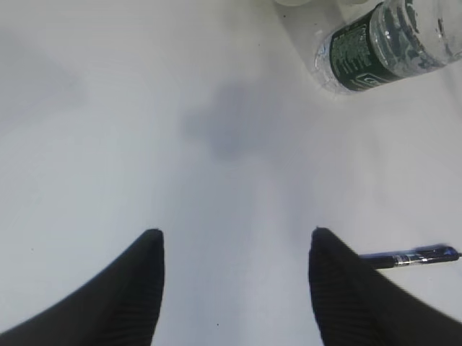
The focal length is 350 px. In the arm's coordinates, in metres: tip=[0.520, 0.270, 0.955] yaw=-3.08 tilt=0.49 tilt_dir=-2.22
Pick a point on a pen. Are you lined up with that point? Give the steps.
Pen: pixel (437, 254)
Going straight down, the gripper lands at: (162, 199)
Gap right in the picture ≈ 0.284 m
Gap up in the picture ≈ -0.065 m
Picture right, in the arm's axes = (cos(yaw), sin(yaw)) = (cos(-3.08), sin(-3.08)) = (-0.998, -0.062)
Picture up, in the arm's axes = (-sin(yaw), cos(yaw)) = (0.062, -0.998)
Move = gap right · picture right + gap up · picture up = 0.284 · (-0.998, -0.062) + (-0.065) · (0.062, -0.998) = (-0.287, 0.047) m
Goal = tip + move = (0.520, 0.270) + (-0.287, 0.047) = (0.233, 0.317) m
Distance to move = √((-0.287)² + 0.047²) = 0.291 m
Lined up (within 0.02 m)? 0.291 ≥ 0.02, so no
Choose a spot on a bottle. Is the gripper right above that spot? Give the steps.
Bottle: pixel (405, 39)
Going straight down, the gripper lands at: (162, 199)
Gap right in the picture ≈ 0.147 m
Gap up in the picture ≈ 0.114 m
Picture right, in the arm's axes = (cos(yaw), sin(yaw)) = (cos(-3.08), sin(-3.08)) = (-0.998, -0.062)
Picture up, in the arm's axes = (-sin(yaw), cos(yaw)) = (0.062, -0.998)
Move = gap right · picture right + gap up · picture up = 0.147 · (-0.998, -0.062) + 0.114 · (0.062, -0.998) = (-0.140, -0.123) m
Goal = tip + move = (0.520, 0.270) + (-0.140, -0.123) = (0.380, 0.147) m
Distance to move = √((-0.140)² + (-0.123)²) = 0.186 m
Lined up (within 0.02 m)? 0.186 ≥ 0.02, so no
